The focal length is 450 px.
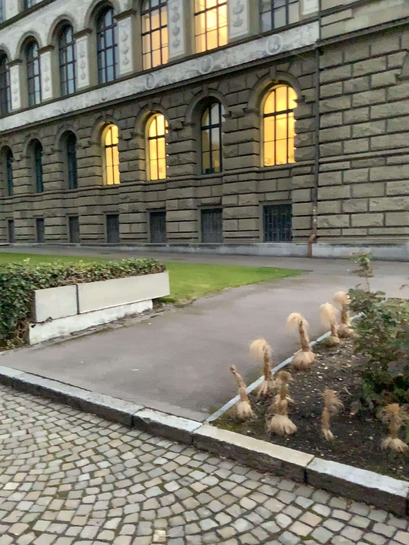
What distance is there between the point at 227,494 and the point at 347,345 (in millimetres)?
2203

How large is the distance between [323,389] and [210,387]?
40.1 inches

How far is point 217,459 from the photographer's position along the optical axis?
2.94 m

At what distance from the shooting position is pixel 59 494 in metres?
2.64

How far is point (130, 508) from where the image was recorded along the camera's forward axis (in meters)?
2.48

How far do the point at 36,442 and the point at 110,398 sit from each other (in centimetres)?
71

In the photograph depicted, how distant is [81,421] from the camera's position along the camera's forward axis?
362 cm

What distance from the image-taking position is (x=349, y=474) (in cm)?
256

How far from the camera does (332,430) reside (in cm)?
303

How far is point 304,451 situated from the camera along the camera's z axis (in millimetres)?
2834

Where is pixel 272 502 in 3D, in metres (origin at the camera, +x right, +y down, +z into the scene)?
(0.38, 1.30, 2.49)

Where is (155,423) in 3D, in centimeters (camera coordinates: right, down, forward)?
(-37, 120, 343)

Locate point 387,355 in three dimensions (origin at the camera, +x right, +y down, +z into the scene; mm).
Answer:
(1291, 625, 3160)

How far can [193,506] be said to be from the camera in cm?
248

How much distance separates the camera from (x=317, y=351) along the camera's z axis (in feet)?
14.5
